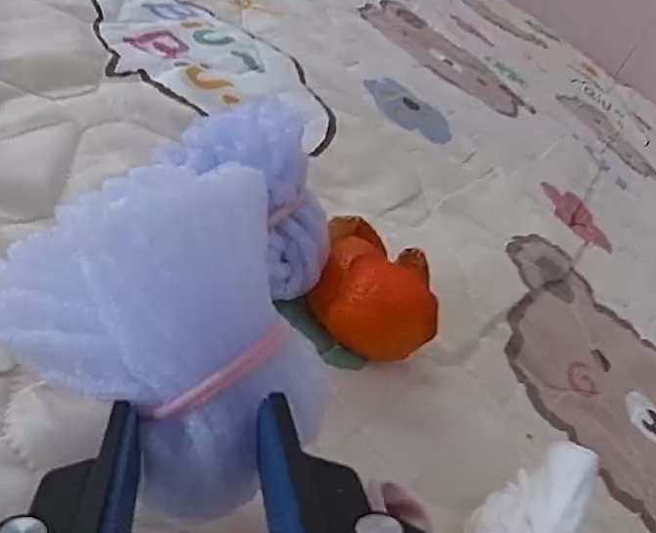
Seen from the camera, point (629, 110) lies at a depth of 50.4 inches.
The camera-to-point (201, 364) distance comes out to 4.6 inches.
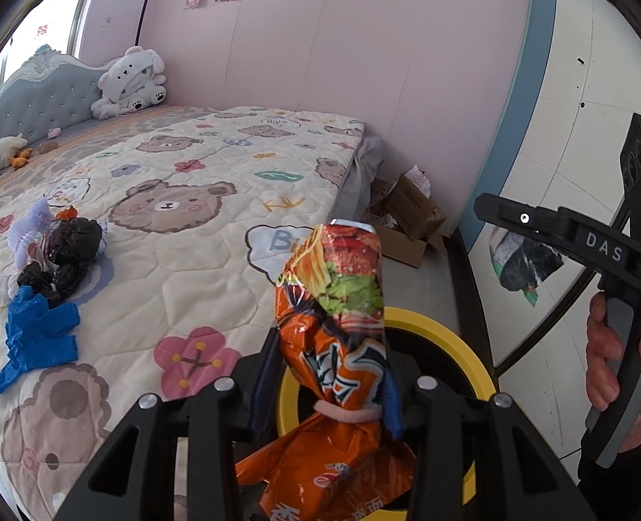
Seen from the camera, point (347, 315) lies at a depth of 3.6 inches.
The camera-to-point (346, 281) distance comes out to 3.9 inches.
